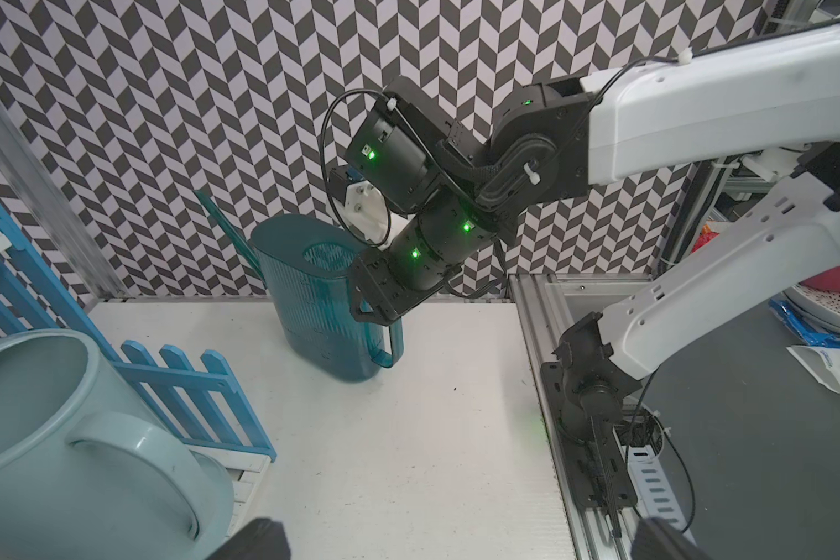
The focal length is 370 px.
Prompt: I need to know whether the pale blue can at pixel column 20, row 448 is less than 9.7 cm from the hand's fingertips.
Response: No

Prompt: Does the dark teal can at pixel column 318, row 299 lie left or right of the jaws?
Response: left

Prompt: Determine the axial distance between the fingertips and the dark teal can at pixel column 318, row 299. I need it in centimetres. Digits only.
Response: 32.2

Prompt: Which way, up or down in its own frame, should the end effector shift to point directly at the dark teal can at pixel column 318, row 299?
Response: down

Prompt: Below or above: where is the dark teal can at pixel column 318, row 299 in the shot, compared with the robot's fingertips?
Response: Above

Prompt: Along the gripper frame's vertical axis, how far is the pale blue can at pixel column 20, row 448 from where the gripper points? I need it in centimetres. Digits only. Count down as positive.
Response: 6.3

